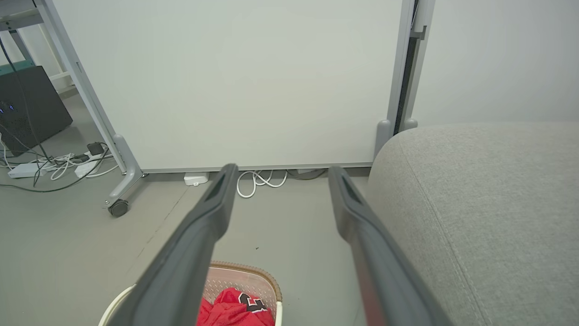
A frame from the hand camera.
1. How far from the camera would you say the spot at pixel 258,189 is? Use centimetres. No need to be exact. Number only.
86
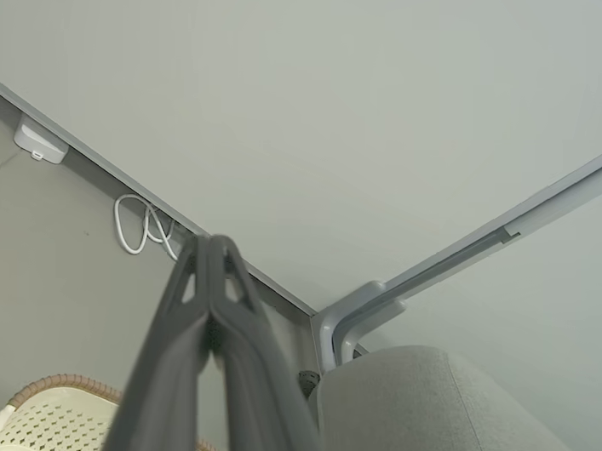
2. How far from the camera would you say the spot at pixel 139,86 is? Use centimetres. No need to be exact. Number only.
64
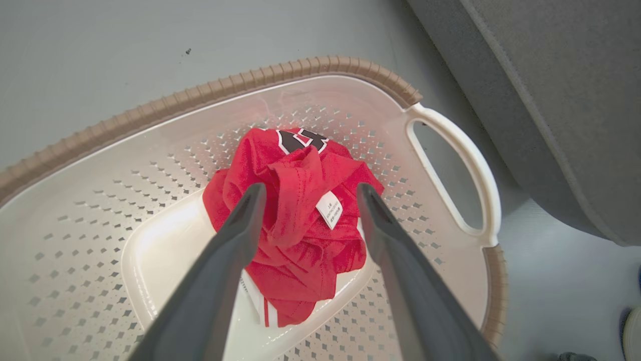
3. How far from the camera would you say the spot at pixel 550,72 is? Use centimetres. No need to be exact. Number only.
23
